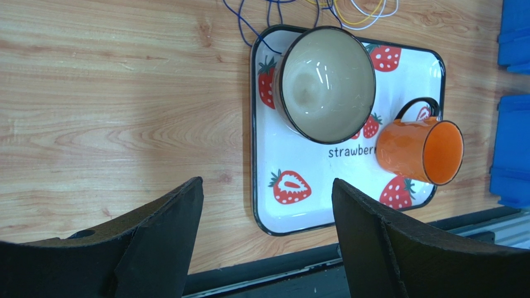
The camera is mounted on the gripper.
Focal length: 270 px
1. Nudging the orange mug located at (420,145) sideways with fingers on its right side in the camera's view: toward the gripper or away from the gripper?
toward the gripper
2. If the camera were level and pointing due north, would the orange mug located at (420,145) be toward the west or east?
east
